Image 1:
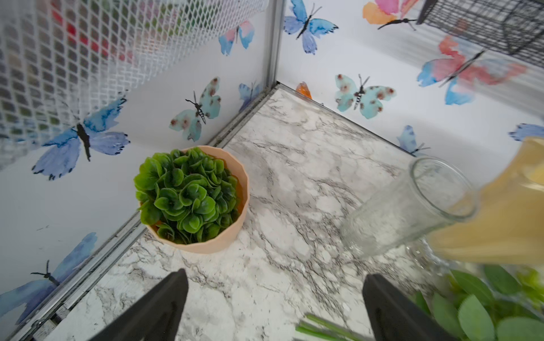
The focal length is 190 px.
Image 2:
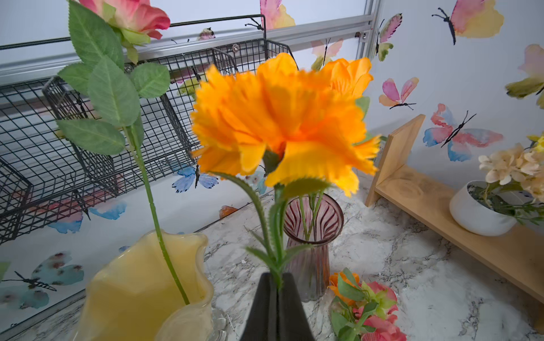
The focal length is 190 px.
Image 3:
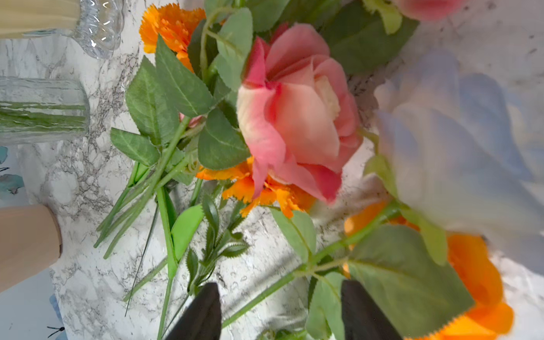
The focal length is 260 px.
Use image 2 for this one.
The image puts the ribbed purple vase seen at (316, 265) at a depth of 33.4 centimeters.
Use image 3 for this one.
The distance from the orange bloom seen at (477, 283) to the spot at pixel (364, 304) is 6.3 centimeters.
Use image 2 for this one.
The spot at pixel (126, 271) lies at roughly 24.2 centimeters from the camera.
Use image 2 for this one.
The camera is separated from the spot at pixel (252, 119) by 6.7 centimeters.
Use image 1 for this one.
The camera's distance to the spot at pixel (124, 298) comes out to 28.2 centimeters.
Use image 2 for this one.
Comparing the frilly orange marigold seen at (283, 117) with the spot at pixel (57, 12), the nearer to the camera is the frilly orange marigold seen at (283, 117).
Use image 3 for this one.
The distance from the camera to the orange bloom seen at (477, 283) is 11.0 centimeters.
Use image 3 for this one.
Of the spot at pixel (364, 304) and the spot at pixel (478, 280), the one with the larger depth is the spot at pixel (478, 280).
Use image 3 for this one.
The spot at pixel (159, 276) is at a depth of 31.9 centimeters.
